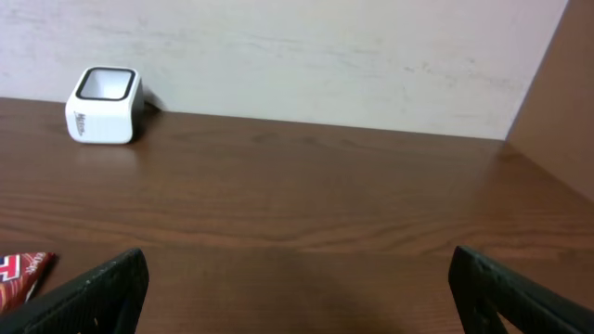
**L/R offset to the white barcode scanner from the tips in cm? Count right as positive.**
-27

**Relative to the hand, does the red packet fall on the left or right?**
left

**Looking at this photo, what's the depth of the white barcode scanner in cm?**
43

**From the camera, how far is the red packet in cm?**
24

